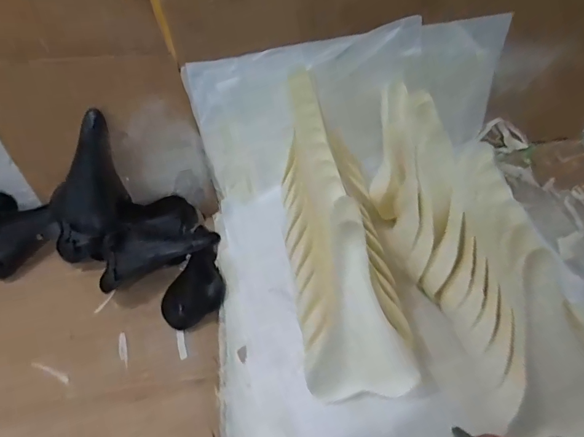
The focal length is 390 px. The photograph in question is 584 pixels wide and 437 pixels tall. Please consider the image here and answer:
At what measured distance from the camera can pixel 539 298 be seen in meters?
0.499

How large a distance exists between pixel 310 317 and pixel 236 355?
0.531 ft

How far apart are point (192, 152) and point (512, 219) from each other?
599 mm

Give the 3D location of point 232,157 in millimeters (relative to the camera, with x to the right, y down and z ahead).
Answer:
(-119, -121, 766)

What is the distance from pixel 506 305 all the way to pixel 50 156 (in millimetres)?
880

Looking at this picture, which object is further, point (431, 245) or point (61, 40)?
point (61, 40)

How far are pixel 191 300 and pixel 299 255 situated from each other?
0.876ft

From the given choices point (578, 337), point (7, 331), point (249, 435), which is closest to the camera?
point (578, 337)

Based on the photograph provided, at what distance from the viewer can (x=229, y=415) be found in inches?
23.84

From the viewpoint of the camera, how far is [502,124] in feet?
2.715

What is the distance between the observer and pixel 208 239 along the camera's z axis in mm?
827

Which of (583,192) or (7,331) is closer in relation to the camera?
(583,192)

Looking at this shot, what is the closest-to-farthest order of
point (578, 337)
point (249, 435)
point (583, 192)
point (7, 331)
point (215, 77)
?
point (578, 337) < point (249, 435) < point (215, 77) < point (583, 192) < point (7, 331)

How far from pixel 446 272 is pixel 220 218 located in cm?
46.4

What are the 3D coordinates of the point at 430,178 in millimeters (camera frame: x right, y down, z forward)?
(214, -61, 596)

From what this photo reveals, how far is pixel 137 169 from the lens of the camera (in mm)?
849

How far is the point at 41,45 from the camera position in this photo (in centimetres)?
71.2

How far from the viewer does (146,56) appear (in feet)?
2.368

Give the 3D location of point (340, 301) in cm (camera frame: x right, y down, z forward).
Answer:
(7.3, 12.4, 57.5)

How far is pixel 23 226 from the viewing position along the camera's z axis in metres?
0.918

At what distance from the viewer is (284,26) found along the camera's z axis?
0.667 metres

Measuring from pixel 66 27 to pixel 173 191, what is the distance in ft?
1.211

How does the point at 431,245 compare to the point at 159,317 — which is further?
the point at 159,317
